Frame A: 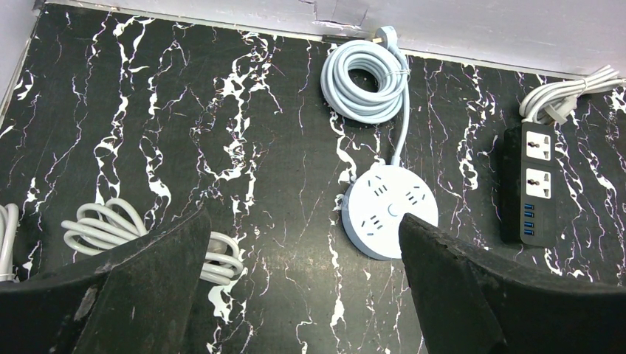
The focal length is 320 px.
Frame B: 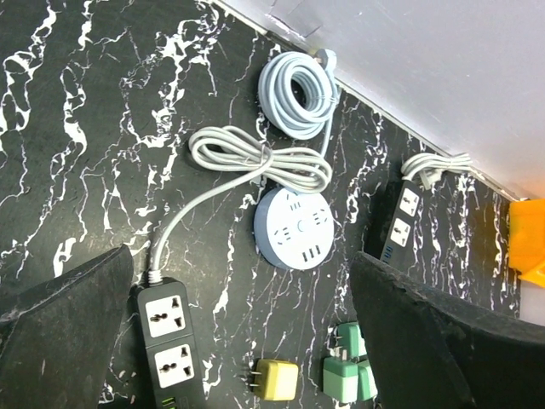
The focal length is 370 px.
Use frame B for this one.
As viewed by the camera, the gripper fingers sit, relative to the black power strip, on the right.
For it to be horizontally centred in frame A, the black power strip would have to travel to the left.
